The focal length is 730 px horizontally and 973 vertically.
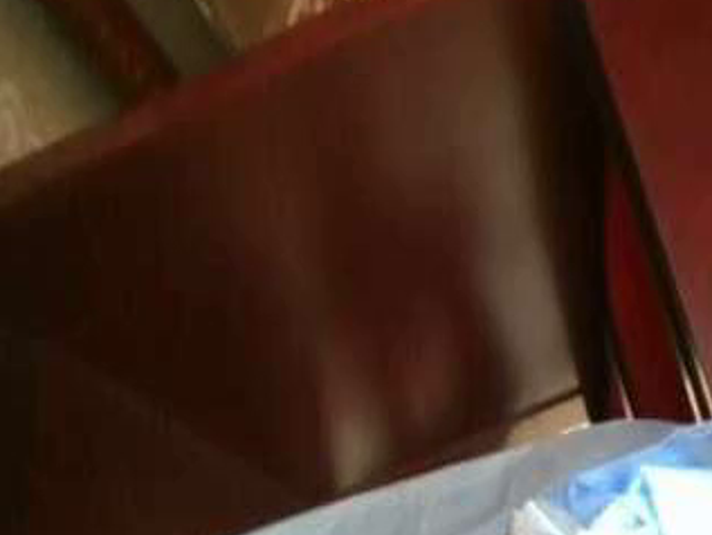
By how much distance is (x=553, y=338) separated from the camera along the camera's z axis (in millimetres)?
1207

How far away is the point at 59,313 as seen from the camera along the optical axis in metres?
0.790

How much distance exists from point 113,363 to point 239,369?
15.8cm

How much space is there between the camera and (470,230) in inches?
34.29

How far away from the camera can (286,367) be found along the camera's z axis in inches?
40.00

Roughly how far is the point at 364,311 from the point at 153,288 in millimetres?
270

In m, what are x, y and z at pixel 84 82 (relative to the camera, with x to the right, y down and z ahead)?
(-0.410, -0.211, 1.224)

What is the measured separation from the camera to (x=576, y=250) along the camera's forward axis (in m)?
0.987

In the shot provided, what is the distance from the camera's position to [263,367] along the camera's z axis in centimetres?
99.9

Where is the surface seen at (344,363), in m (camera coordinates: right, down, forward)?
(-0.012, 0.103, 1.054)

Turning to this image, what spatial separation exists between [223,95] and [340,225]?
0.673 ft

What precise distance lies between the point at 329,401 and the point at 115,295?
424 millimetres

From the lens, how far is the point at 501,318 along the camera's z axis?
1080 mm

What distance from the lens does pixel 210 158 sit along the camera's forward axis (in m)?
0.672

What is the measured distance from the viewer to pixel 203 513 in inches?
41.74

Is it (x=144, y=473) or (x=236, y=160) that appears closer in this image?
(x=236, y=160)

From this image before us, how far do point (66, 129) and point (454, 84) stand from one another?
0.674 meters

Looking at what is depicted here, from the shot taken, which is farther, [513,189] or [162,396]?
[162,396]

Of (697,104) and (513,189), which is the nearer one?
(697,104)

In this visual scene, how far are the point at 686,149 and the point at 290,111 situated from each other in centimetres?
32.7

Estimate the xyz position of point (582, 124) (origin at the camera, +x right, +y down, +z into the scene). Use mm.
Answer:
(247, -116, 774)

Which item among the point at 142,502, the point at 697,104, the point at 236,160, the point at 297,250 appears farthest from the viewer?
the point at 142,502

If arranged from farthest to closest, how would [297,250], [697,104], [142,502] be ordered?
[142,502], [297,250], [697,104]
